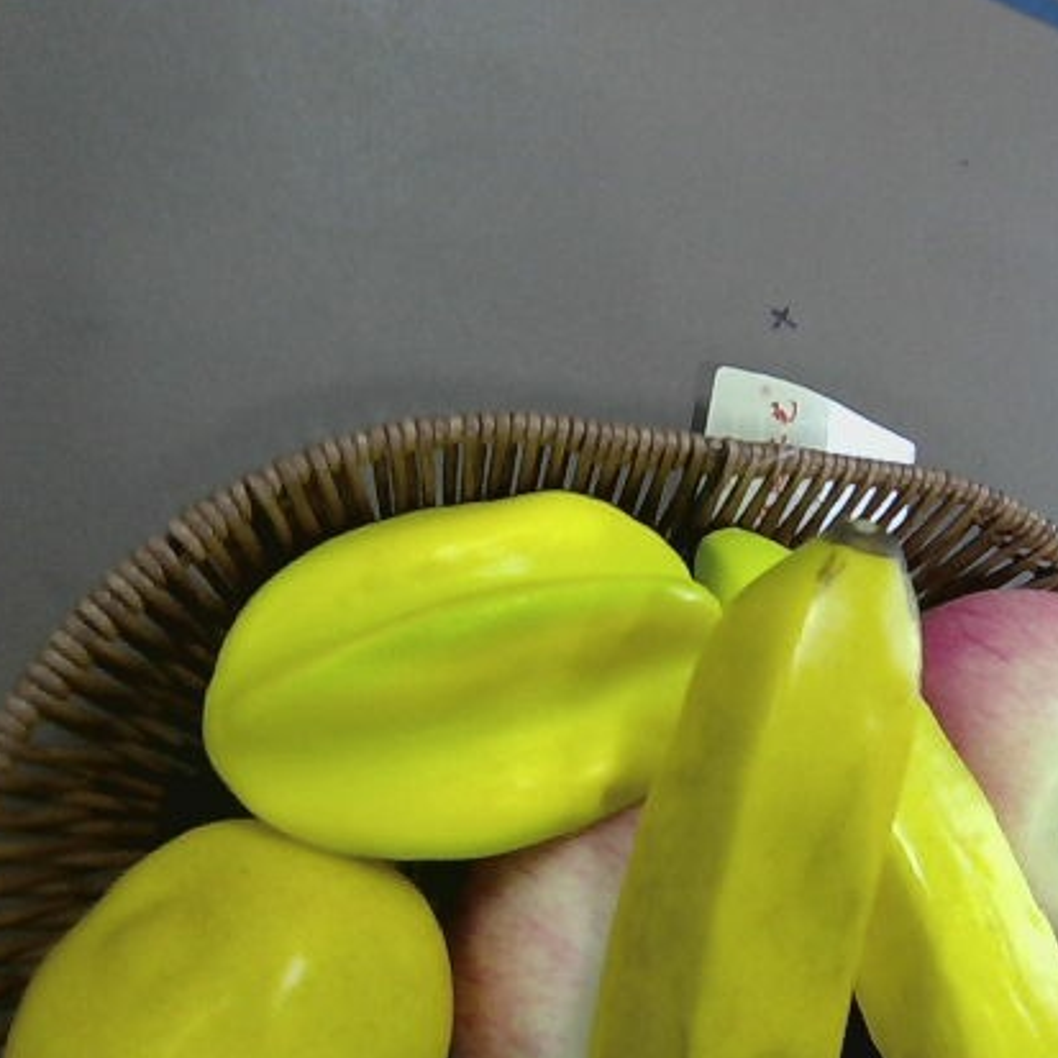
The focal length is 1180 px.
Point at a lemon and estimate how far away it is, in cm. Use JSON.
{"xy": [224, 1031], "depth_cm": 18.9}
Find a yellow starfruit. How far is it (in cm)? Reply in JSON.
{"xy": [452, 672], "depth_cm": 21.2}
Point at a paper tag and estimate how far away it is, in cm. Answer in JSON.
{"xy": [808, 416], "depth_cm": 31.5}
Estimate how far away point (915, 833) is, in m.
0.228
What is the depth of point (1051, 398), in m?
0.365
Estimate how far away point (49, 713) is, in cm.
21.2
